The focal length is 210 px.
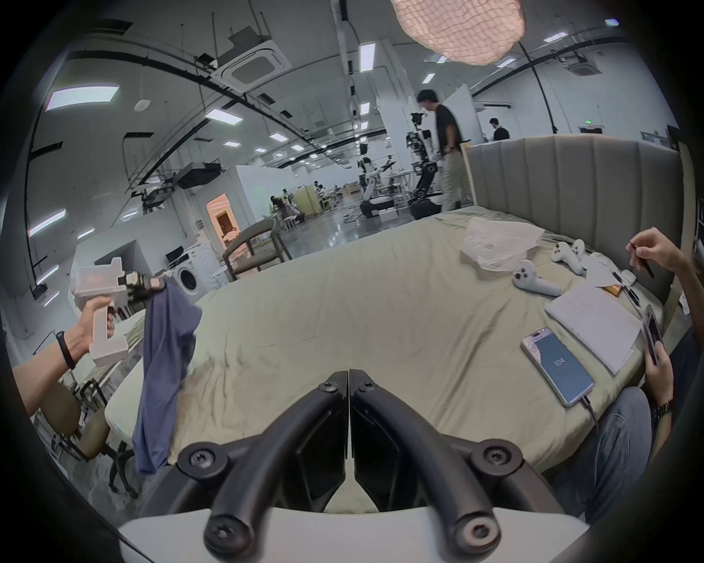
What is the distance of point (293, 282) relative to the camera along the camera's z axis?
2.863 feet

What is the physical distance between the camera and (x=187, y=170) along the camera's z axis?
4.70m

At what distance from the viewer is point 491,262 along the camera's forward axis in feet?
1.54

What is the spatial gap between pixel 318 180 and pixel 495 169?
7602 mm

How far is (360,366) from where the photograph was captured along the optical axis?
14.67 inches

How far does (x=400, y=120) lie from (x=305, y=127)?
4117 millimetres

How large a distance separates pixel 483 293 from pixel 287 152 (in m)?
8.79

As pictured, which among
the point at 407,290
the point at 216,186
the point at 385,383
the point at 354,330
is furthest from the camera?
the point at 216,186

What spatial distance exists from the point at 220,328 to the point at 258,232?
1695 mm

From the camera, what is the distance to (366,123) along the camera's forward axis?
6.39 meters

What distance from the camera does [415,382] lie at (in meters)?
0.30

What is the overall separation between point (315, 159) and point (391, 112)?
11.256 feet

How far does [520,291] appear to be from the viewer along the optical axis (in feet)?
1.25

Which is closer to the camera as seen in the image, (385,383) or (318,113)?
(385,383)

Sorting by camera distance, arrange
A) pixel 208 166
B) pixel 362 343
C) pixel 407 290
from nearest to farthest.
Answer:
pixel 362 343 → pixel 407 290 → pixel 208 166

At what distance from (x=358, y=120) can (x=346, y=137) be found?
853mm

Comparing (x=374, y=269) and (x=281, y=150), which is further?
(x=281, y=150)

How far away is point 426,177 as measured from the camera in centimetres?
244.0

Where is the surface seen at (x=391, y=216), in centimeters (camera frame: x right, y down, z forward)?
(68.2, -115.5, 351.0)

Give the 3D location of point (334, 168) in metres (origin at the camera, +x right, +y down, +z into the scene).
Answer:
(-0.679, -4.299, 7.100)

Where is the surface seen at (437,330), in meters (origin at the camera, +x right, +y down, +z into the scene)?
(0.170, 0.096, 0.387)

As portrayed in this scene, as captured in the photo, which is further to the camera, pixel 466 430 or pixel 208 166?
pixel 208 166

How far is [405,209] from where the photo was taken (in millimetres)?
3804
